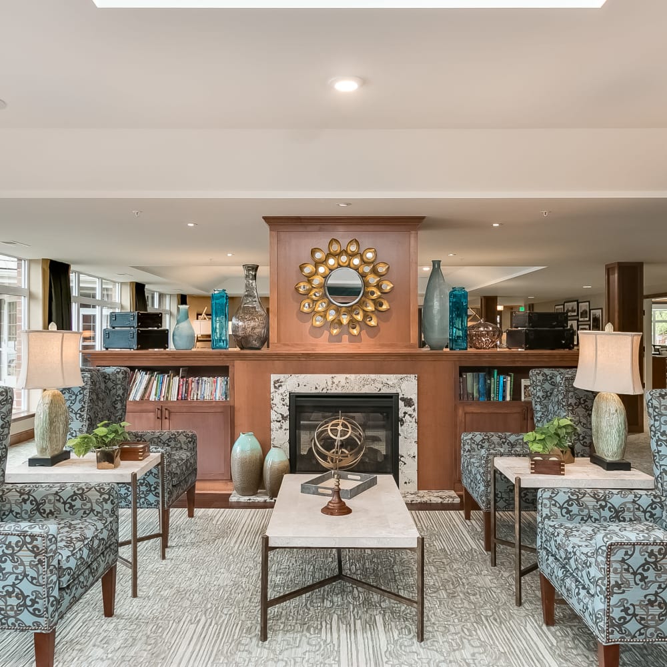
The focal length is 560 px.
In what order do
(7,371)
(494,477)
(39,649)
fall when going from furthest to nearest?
1. (7,371)
2. (494,477)
3. (39,649)

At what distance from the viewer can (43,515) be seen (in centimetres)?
258

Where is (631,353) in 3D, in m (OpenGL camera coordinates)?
(1.50, -0.10, -2.82)

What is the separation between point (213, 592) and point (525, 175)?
3193mm

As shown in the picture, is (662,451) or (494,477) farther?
(494,477)

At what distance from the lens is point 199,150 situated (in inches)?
140

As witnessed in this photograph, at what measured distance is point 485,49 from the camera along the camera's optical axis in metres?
2.39

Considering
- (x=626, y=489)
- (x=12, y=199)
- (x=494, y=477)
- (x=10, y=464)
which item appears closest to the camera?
(x=626, y=489)

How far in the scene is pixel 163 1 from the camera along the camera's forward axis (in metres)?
2.06

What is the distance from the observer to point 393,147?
3555mm

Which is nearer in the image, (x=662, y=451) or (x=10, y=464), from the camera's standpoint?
(x=662, y=451)

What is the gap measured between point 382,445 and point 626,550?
2817mm

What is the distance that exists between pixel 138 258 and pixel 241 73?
522 centimetres

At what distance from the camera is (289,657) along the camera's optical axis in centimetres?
230

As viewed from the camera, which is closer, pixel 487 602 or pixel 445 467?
pixel 487 602

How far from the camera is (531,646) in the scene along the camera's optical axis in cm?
238

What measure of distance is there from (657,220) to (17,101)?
15.4 feet

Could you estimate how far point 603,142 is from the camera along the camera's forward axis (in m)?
3.42

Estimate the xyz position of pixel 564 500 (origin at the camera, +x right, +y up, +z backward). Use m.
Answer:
(1.06, -0.76, -2.56)

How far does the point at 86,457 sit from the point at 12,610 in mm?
1211

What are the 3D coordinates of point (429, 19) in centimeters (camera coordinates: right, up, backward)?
(37, 120, -214)

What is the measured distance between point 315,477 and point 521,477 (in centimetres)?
112

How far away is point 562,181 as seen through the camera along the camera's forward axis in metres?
3.81
